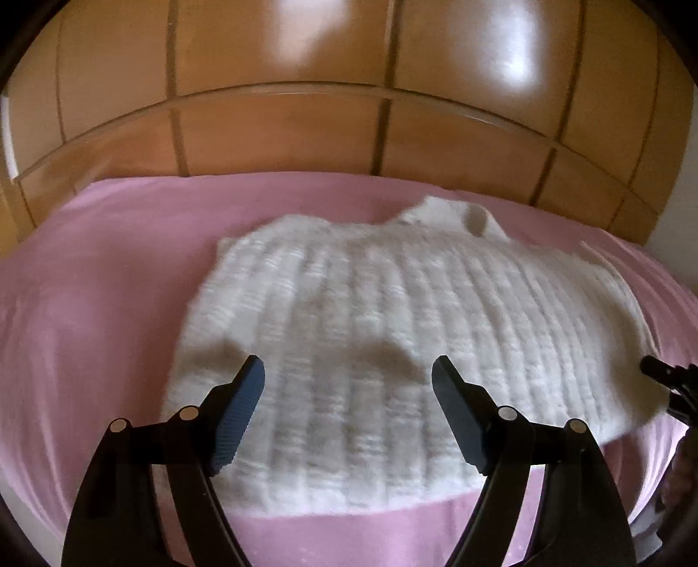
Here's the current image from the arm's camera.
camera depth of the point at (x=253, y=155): 432 mm
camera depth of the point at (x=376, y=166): 470 mm
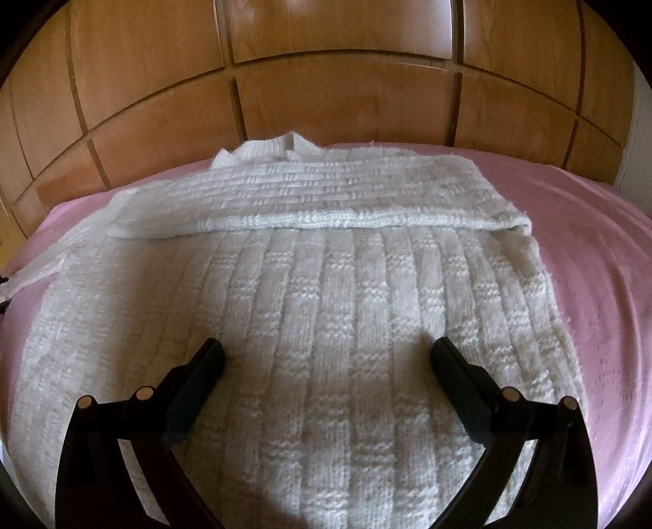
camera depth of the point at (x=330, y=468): 73 mm
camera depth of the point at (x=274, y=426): 87 mm
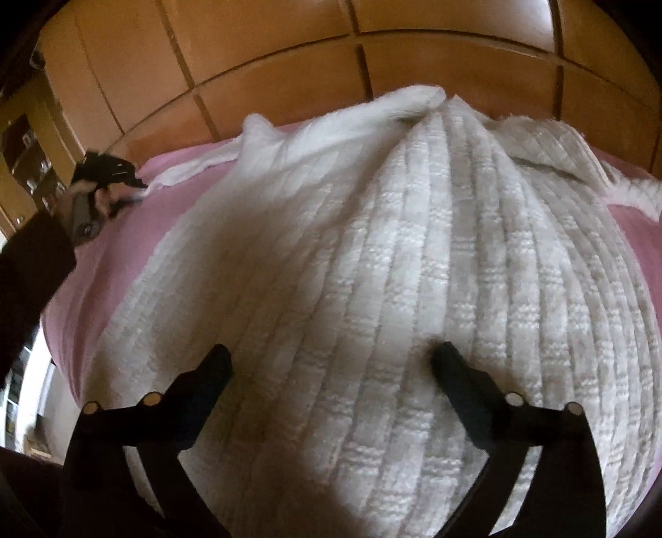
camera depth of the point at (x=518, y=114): 326 mm
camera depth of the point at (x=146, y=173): 515 mm
